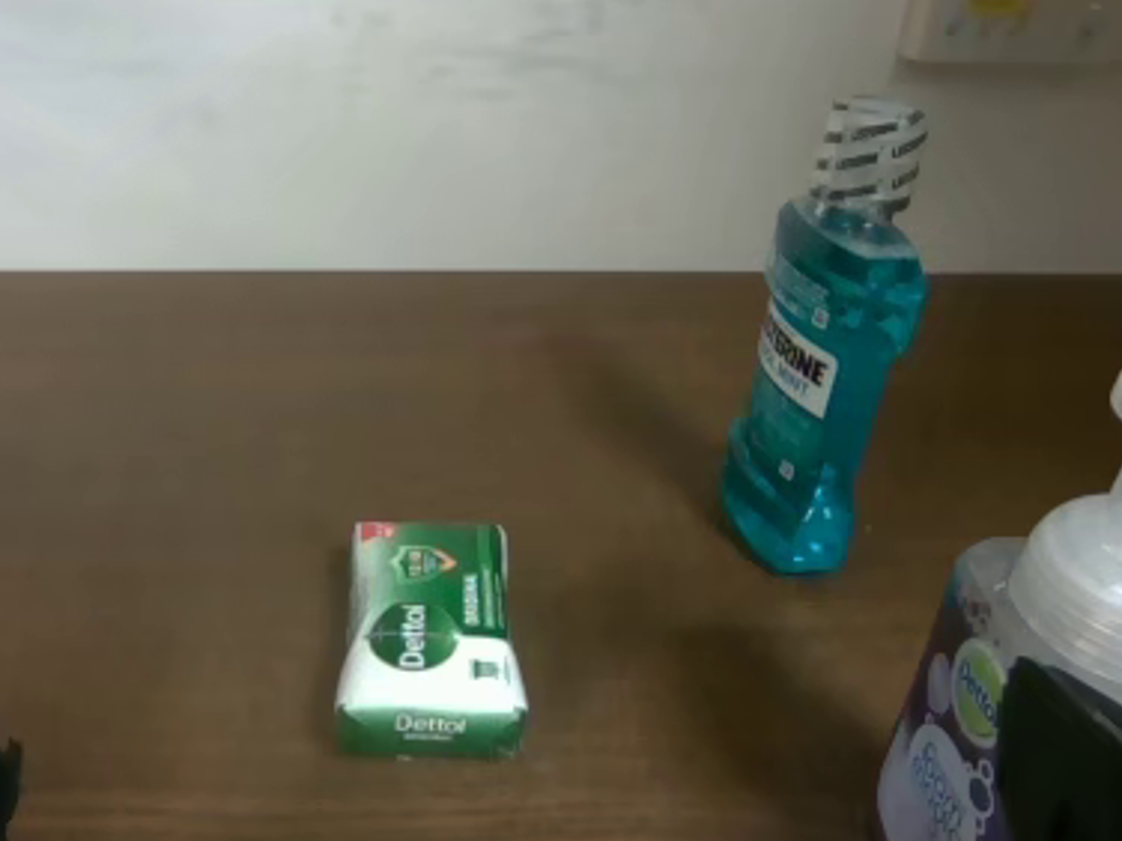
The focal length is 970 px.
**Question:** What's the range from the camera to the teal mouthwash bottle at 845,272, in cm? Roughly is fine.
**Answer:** 33 cm, roughly.

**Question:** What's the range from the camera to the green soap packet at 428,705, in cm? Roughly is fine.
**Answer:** 28 cm, roughly.

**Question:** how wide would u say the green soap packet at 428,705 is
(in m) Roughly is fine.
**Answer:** Somewhere near 0.05 m.

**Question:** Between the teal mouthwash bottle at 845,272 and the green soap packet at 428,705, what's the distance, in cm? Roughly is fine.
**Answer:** Roughly 20 cm.

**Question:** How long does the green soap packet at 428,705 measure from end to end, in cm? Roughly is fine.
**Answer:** 8 cm.

